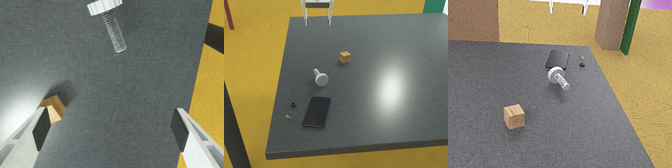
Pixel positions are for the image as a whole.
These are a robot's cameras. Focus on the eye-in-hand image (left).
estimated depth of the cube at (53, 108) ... 316 mm
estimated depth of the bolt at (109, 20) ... 252 mm
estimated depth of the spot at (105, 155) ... 425 mm
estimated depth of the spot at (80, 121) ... 376 mm
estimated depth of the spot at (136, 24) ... 285 mm
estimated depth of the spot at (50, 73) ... 322 mm
